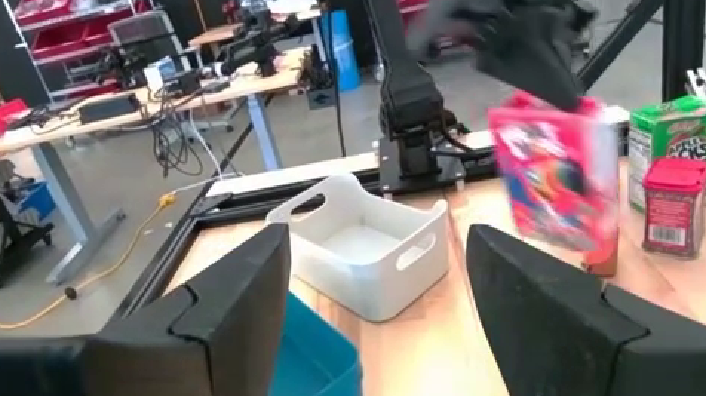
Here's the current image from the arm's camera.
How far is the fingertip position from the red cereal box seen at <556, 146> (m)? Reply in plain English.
The gap between the jaw tips and the red cereal box seen at <556, 146> is about 0.282 m.

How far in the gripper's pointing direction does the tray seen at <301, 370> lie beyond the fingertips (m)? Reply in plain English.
The along-axis distance from the fingertips to the tray seen at <301, 370> works out to 0.268 m.

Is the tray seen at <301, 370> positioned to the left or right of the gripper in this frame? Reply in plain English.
With respect to the fingers, the tray seen at <301, 370> is located on the left.

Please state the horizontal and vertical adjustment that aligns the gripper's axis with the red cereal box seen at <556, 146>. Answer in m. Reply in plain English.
The sideways and vertical offset from the gripper's axis to the red cereal box seen at <556, 146> is 0.147 m right and 0.049 m down.

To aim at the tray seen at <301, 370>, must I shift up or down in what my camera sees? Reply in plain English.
In the gripper's camera frame, the direction toward the tray seen at <301, 370> is down.

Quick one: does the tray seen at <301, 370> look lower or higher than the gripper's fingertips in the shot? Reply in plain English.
The tray seen at <301, 370> is lower in the shot.

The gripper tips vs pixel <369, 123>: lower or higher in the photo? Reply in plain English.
In the photo, the gripper tips appear lower than pixel <369, 123>.

